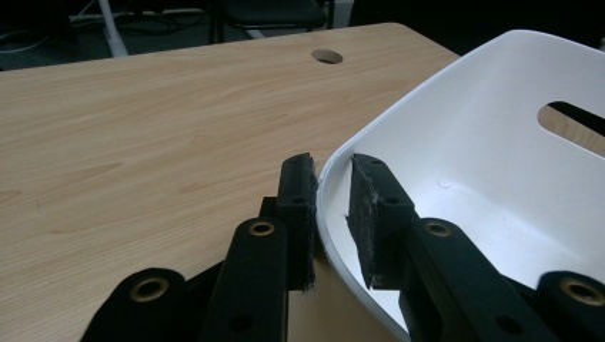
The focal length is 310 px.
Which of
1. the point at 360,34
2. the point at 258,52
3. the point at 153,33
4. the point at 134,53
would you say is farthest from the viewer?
the point at 153,33

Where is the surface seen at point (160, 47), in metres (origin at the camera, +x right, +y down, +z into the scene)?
(-0.752, -0.656, 1.631)

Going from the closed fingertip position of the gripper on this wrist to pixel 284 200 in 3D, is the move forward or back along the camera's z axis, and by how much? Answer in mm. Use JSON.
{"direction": "back", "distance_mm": 32}

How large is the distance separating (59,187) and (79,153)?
0.134 feet

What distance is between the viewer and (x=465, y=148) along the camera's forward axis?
26.7cm

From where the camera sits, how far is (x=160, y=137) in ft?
0.994

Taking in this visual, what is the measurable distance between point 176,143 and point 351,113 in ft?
0.667

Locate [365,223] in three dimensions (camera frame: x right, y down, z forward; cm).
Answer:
(1.7, 1.4, 8.5)

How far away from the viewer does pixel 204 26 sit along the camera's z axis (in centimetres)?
189.0

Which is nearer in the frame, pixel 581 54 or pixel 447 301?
pixel 447 301

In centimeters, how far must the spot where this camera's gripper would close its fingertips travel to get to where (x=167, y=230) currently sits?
16.8

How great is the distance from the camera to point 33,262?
0.668ft

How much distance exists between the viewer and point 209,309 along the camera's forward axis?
5.1cm

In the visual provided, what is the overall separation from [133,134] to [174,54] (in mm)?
172

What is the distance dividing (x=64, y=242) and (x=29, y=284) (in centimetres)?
3.1

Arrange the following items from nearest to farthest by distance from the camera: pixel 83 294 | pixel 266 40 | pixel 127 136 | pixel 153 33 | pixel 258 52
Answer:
pixel 83 294
pixel 127 136
pixel 258 52
pixel 266 40
pixel 153 33

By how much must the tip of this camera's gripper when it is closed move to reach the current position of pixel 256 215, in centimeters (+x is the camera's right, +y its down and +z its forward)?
(-4.8, 2.9, 14.0)

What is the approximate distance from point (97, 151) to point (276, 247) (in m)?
0.281

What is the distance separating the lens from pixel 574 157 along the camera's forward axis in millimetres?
237

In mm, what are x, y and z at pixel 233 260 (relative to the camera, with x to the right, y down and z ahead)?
(-14, 18, 62)

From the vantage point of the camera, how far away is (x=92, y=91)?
1.113 ft

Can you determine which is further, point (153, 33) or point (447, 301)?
point (153, 33)

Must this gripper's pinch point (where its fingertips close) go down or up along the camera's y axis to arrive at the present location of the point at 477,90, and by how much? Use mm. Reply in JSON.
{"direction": "up", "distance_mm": 69}

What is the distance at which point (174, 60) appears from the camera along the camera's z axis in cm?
40.9

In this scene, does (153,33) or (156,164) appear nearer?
(156,164)

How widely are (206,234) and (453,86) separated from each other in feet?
0.680

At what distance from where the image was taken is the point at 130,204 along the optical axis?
0.803 feet
